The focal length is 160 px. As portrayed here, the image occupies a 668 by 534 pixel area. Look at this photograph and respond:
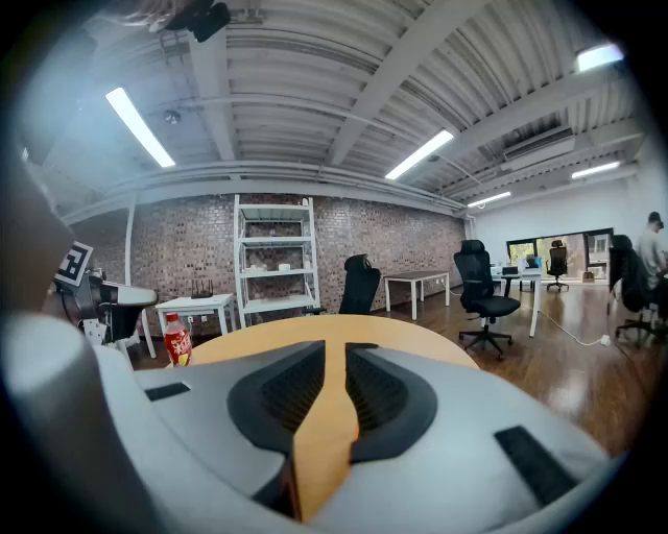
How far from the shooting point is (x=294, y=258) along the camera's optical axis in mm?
2467

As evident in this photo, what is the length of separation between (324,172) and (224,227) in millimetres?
1761

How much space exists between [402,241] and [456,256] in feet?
6.045

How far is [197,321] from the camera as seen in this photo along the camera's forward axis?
178.0 cm

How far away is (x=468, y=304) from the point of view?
1.335 meters

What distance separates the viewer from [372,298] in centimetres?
116.3

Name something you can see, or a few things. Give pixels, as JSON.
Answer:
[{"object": "bottle", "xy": [176, 339]}]

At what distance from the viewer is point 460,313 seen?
2.152 meters

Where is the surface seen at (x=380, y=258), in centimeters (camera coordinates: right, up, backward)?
(88.4, 12.4, -310.0)

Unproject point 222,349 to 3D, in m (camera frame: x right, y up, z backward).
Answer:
(-0.464, -0.350, -0.511)

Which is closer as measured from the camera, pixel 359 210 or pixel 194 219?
pixel 194 219

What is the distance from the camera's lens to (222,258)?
2.028 meters

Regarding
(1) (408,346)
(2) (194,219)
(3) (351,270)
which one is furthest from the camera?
(2) (194,219)

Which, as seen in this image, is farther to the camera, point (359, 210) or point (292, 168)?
point (359, 210)

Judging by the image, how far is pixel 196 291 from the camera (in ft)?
6.074

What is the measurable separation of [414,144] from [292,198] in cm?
225.4

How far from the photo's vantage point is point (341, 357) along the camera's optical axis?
480 millimetres

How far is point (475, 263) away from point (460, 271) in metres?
0.215
